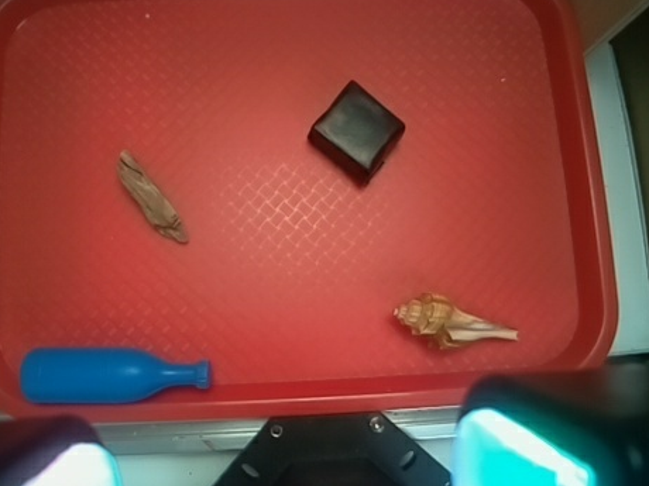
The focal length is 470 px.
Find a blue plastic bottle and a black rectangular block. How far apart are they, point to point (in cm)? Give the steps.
Blue plastic bottle: pixel (110, 375), depth ≈ 27.6 cm
Black rectangular block: pixel (357, 128), depth ≈ 29.8 cm
Offset across the image ≈ 21.6 cm
Depth offset = 29.8 - 27.6 = 2.2 cm
Total distance = sqrt(offset across the image^2 + depth offset^2) = sqrt(21.6^2 + 2.2^2) = 21.7 cm
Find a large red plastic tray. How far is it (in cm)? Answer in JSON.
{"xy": [6, 219], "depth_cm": 30.7}
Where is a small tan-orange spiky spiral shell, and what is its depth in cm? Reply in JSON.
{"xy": [449, 321], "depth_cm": 29.2}
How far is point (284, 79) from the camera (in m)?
0.318
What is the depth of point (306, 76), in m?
0.318
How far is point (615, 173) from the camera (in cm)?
31.8
